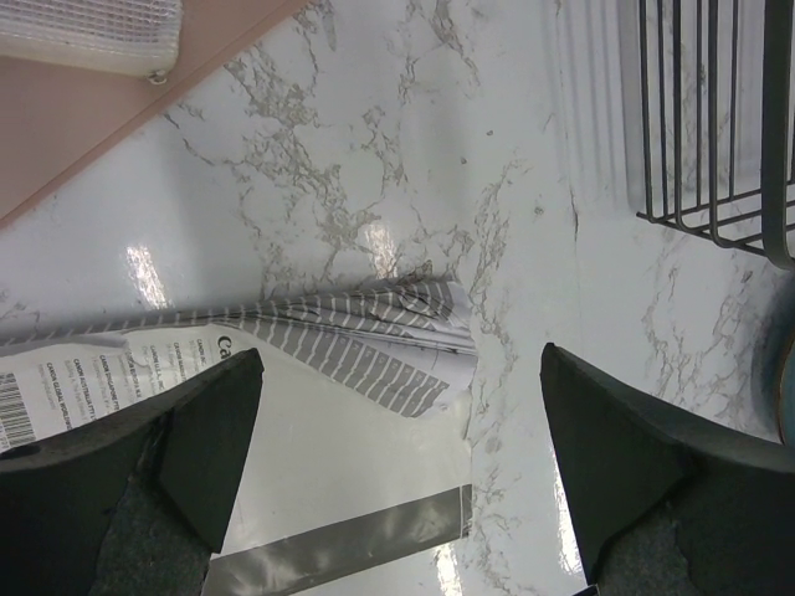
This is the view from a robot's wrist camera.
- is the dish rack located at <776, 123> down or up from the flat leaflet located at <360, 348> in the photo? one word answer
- Up
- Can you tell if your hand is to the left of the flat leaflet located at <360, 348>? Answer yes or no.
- No
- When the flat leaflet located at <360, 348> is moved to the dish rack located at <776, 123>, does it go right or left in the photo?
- Right
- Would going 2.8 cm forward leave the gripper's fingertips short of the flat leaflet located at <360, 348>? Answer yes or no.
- Yes
